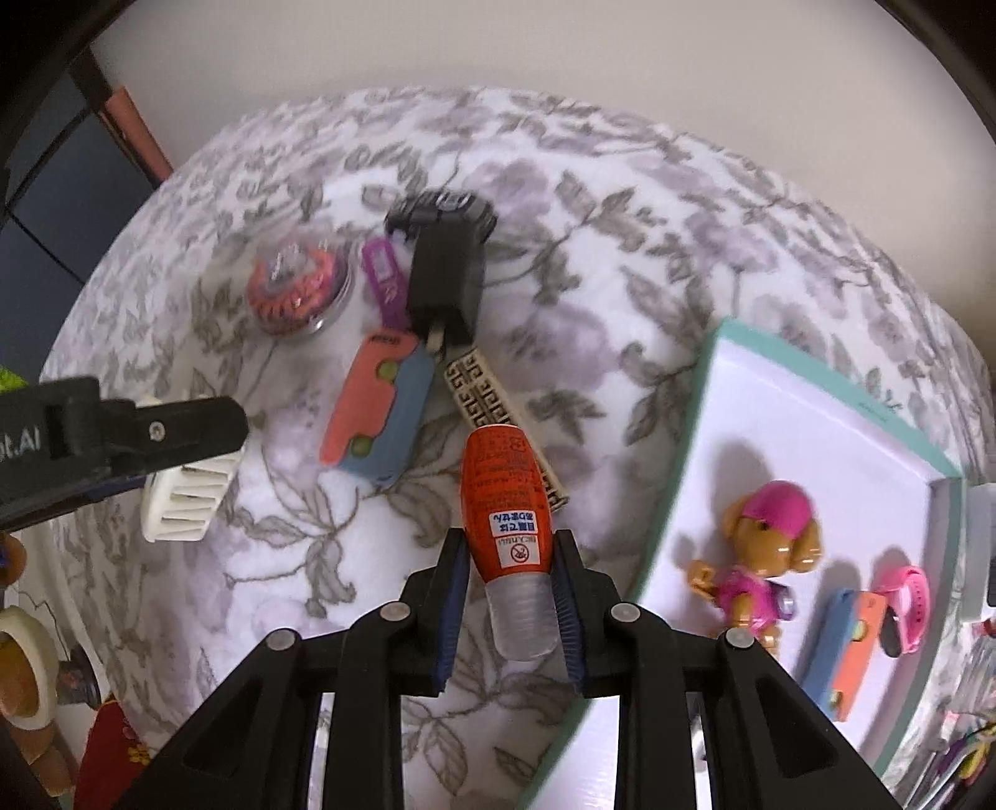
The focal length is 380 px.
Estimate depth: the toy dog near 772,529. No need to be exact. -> 12cm or so.
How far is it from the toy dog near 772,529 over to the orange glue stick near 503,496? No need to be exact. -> Around 11cm, point to point.
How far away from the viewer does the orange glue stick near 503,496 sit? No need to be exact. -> 11cm, roughly.
